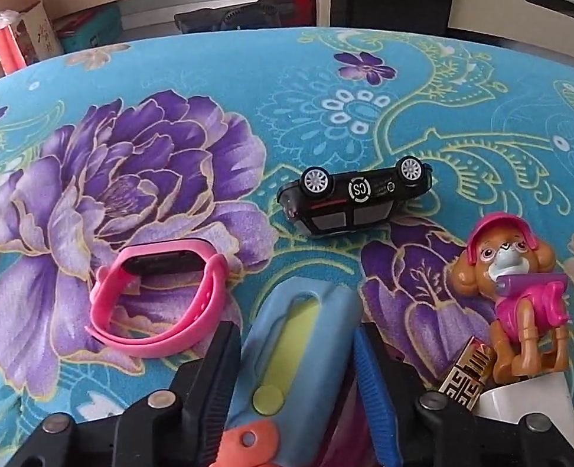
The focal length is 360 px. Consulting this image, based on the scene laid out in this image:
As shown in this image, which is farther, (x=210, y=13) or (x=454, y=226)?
(x=210, y=13)

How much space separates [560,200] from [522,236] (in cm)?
8.3

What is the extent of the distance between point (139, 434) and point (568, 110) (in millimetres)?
343

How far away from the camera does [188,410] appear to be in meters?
0.074

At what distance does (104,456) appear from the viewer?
0.061 metres

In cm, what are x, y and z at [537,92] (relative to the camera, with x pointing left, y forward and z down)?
(-21.0, 23.5, -11.9)

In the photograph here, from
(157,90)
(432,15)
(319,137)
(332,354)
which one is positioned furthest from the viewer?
(432,15)

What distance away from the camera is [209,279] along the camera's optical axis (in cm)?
14.1

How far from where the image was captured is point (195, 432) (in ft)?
0.226

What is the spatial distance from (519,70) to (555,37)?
3.937ft

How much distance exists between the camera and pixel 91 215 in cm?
18.4

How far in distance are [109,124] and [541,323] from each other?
274 millimetres

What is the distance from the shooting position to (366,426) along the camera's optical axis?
4.38 inches

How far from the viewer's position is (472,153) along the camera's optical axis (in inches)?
7.78

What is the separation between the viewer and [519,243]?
13.2cm

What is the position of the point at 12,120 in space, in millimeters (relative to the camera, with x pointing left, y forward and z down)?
(252, 251, -104)

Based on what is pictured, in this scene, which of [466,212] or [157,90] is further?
[157,90]

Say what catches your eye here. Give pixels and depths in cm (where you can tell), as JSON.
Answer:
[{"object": "blue-and-orange carrot knife", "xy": [287, 387], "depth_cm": 11.2}, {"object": "black toy car", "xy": [358, 198], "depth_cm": 15.0}, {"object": "pink band", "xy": [157, 298]}]
